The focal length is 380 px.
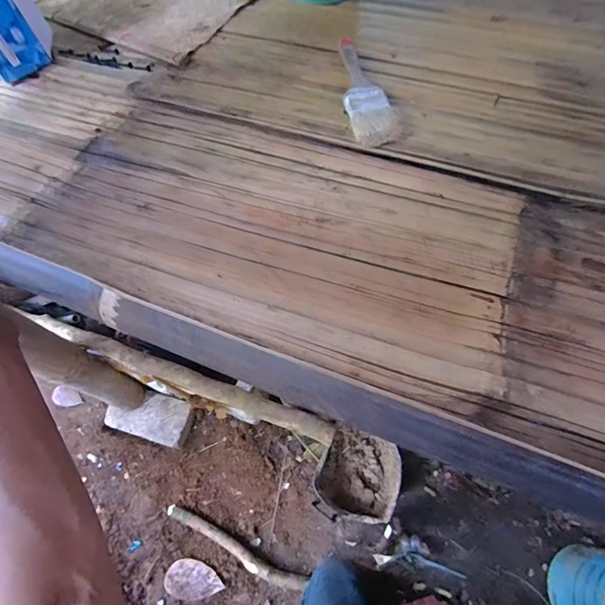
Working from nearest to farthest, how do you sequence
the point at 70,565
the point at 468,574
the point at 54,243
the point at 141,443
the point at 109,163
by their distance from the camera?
the point at 70,565 → the point at 54,243 → the point at 109,163 → the point at 468,574 → the point at 141,443

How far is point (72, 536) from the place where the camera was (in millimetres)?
275

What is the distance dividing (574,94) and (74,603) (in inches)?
25.98

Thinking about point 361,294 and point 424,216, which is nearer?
point 361,294

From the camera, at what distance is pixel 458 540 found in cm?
81.2

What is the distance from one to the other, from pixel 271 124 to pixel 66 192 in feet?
0.759

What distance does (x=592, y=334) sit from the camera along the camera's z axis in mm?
299

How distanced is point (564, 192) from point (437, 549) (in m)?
0.775

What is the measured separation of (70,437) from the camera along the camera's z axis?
95.5cm

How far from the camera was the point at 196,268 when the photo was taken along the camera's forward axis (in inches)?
13.51

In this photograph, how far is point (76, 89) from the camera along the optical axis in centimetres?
47.1

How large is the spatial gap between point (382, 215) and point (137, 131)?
0.301m

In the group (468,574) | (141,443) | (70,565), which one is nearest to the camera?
(70,565)

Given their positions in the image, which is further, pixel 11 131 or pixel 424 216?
pixel 11 131

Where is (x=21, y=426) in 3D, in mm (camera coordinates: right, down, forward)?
(-218, 97, 292)

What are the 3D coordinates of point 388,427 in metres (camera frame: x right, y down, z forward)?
(0.059, 0.086, 0.258)

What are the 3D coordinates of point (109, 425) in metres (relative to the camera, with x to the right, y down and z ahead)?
(-0.487, 0.312, 0.950)

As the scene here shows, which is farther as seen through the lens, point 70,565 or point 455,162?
point 455,162

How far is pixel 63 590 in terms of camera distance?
251 mm

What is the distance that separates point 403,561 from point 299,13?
1002 mm

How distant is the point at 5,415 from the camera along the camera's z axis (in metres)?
0.289

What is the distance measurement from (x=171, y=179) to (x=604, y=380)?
427mm

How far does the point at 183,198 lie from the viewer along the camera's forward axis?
38.3cm
